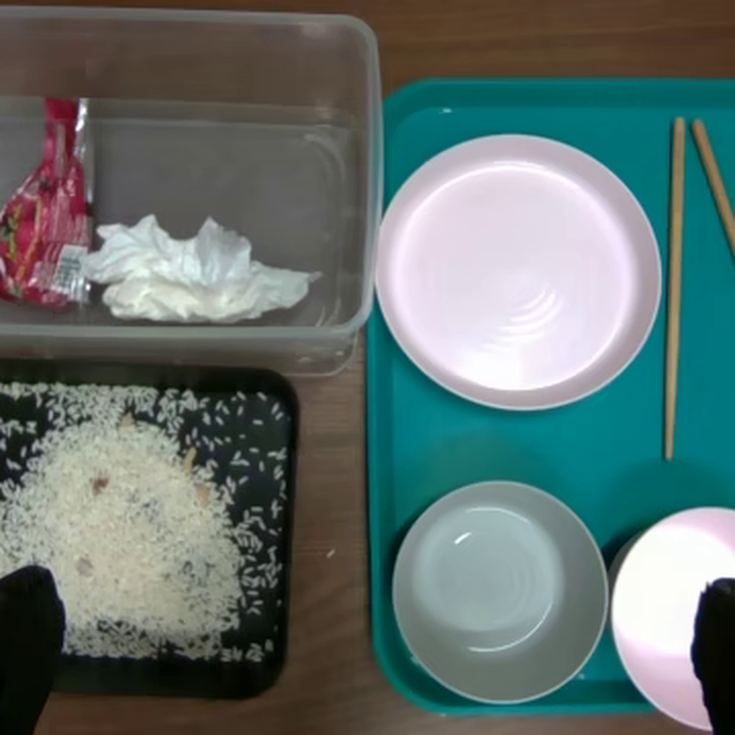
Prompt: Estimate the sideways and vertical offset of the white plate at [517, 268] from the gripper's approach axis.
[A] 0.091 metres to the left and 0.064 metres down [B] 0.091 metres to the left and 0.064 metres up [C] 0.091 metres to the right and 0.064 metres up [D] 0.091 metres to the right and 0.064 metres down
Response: [D] 0.091 metres to the right and 0.064 metres down

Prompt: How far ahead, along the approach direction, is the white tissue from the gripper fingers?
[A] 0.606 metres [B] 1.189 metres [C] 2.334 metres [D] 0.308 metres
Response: [D] 0.308 metres

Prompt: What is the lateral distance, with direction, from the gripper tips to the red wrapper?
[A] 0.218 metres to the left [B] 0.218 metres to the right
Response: [A] 0.218 metres to the left

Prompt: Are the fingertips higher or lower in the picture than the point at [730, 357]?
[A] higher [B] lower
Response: [B] lower

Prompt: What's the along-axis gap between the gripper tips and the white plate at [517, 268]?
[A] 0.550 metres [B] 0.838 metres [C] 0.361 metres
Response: [C] 0.361 metres

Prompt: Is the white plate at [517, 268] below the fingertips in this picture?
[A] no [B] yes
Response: [A] no

